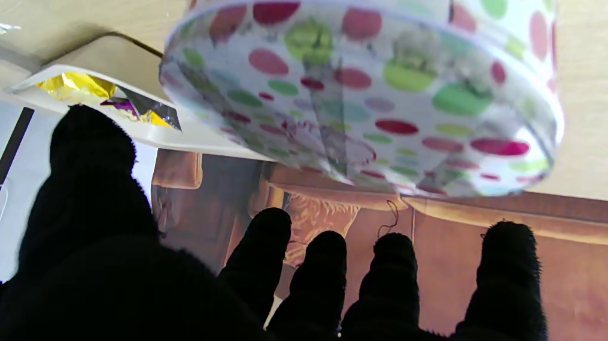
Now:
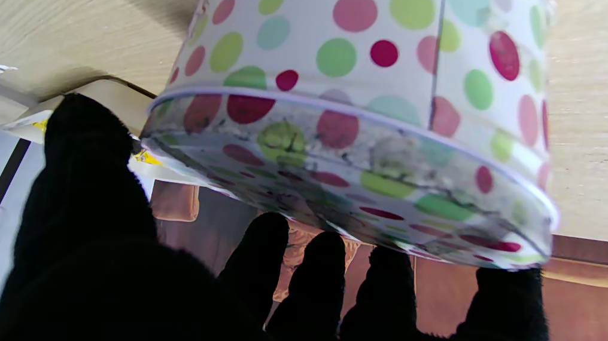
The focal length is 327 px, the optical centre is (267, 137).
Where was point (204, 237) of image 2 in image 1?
[208, 204]
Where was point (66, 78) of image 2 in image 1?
[71, 37]
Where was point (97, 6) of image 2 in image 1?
out of view
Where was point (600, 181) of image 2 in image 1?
[599, 132]
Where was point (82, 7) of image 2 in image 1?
out of view
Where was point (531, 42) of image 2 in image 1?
out of view
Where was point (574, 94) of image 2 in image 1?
[579, 35]
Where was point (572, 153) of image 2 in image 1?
[574, 102]
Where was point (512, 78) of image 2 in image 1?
out of view
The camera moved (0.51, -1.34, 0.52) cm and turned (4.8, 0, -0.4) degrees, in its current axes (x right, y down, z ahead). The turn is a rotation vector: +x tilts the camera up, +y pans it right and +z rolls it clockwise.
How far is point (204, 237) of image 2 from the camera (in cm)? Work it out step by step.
Same point in image 1: (208, 204)
Lens distortion: small
Corrected for the turn = (208, 204) rotated by (-4.8, 0, 0.4) degrees = (206, 233)
Shift in y = 233 − 237 = -4 px, too small to triangulate
Depth by eye ≈ 91.9 cm
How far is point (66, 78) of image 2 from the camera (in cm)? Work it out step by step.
Same point in image 1: (71, 37)
Lens distortion: small
Corrected for the turn = (71, 37) rotated by (-4.8, 0, 0.4) degrees = (76, 65)
Shift in y = 65 − 78 = -13 px
Pixels from centre = 65 − 137 = -72 px
Depth = (focal length × move down − pixels from centre × move ahead) ÷ shift = (327 × (-1.34) − (-72) × 0.52) ÷ (-13) = (-438.18 − (-37.44)) ÷ (-13) = -400.74 ÷ (-13) = 30.8 cm
